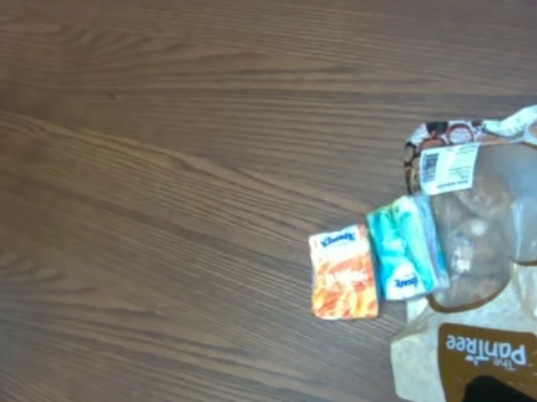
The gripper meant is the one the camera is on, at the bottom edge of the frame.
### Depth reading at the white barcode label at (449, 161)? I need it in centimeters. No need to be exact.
~36 cm

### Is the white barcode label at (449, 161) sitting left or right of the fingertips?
right

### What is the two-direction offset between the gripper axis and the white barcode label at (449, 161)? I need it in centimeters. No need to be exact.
right by 16 cm, then down by 4 cm

